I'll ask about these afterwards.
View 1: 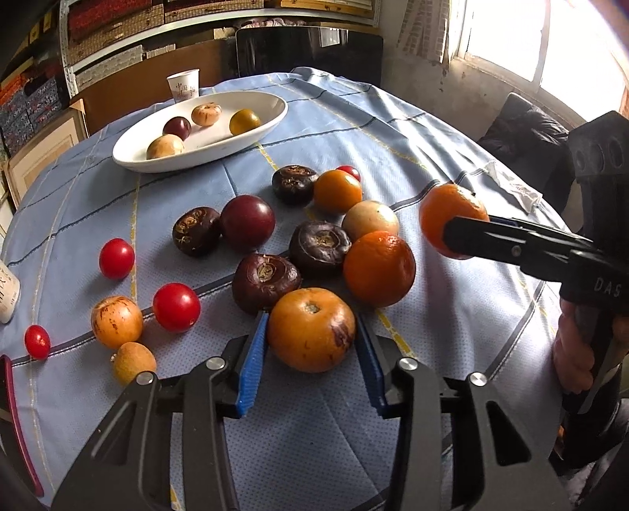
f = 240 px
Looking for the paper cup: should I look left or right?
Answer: left
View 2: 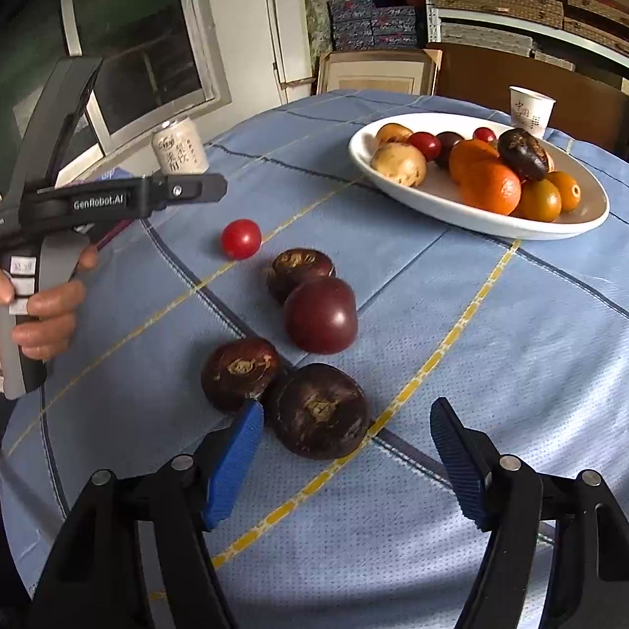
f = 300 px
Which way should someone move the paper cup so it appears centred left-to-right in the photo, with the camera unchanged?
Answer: left
